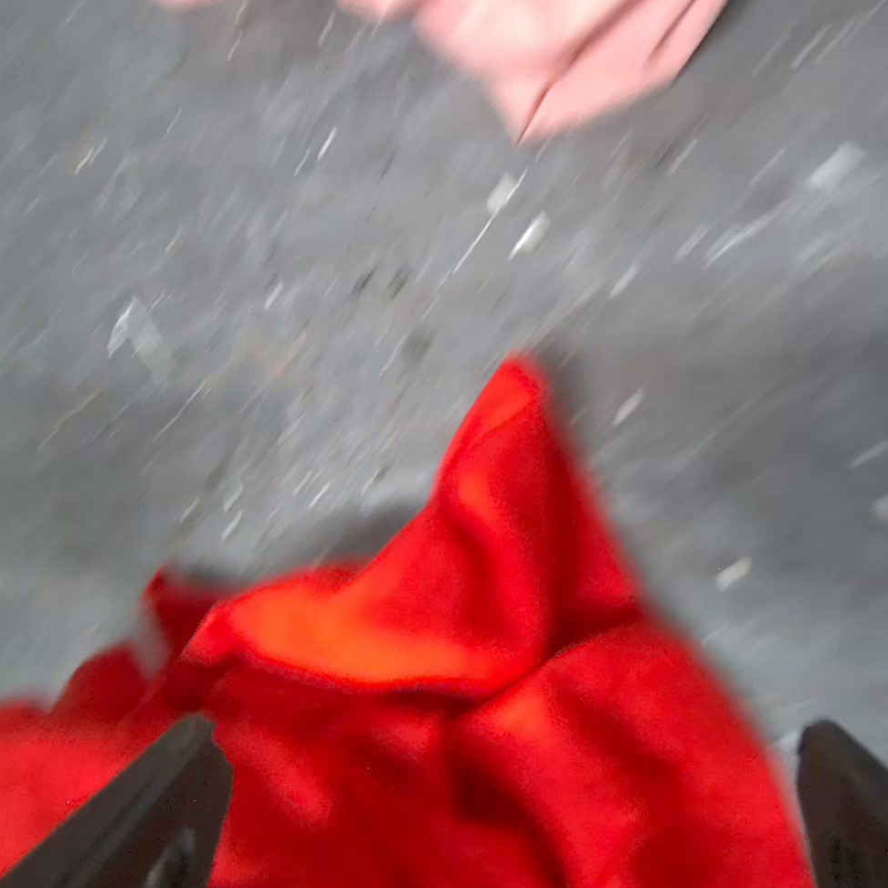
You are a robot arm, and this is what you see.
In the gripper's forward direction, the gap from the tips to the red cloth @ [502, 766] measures 2 in.
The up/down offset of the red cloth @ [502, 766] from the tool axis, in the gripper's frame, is 3 in down.
